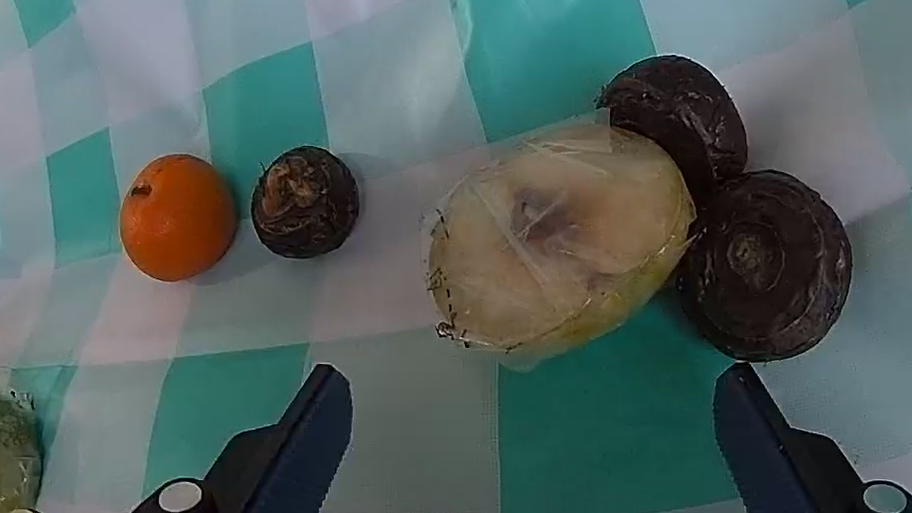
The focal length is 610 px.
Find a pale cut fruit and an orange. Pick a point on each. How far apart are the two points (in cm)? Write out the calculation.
Pale cut fruit: at (569, 231), depth ≈ 13.1 cm
Orange: at (178, 213), depth ≈ 18.0 cm
Offset in the image plane ≈ 12.6 cm
Depth offset = 18.0 - 13.1 = 4.9 cm
Straight-line distance = √(offset in the image plane² + depth offset²) = √(12.6² + 4.9²) = 13.5 cm
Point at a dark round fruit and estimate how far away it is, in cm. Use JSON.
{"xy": [763, 280], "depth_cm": 12.1}
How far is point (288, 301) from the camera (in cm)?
18.0
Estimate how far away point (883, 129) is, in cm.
11.5
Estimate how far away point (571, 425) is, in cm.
13.3
